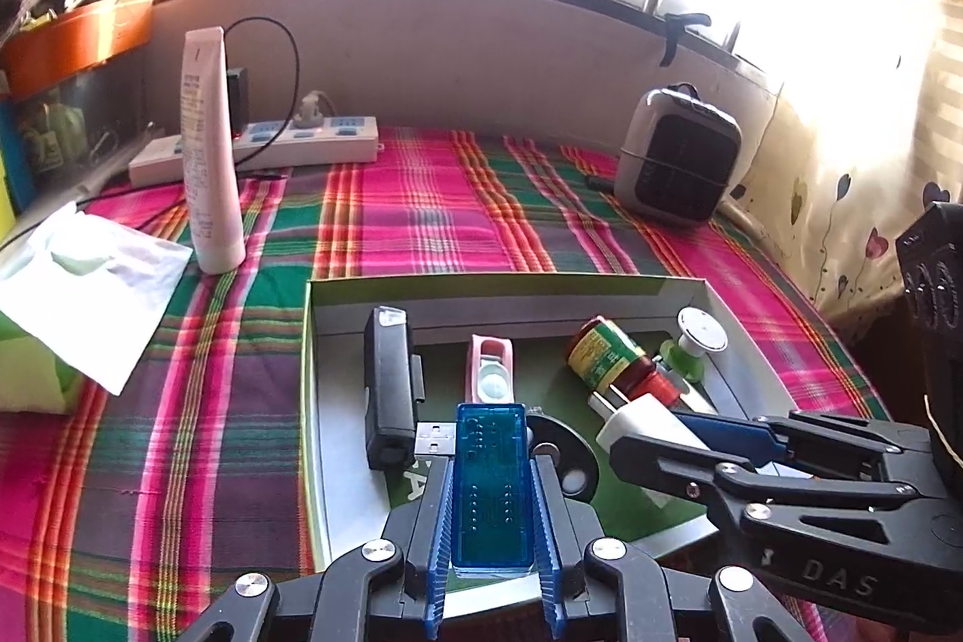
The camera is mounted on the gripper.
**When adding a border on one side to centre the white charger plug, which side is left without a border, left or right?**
left

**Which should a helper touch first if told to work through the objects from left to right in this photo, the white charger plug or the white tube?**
the white tube

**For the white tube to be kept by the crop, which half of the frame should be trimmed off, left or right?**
right

